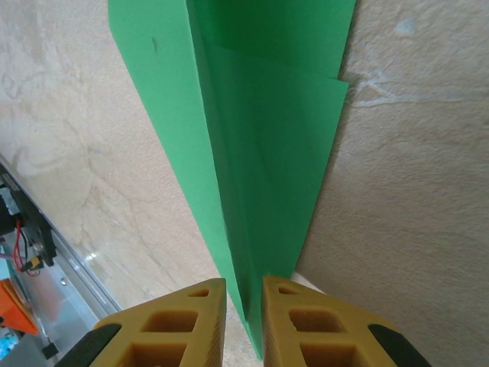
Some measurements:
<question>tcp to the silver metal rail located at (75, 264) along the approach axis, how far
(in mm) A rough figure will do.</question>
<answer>Roughly 165 millimeters.</answer>
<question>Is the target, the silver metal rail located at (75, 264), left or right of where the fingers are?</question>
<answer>Left.</answer>
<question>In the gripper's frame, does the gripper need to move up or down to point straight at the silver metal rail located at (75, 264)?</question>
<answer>Down.</answer>
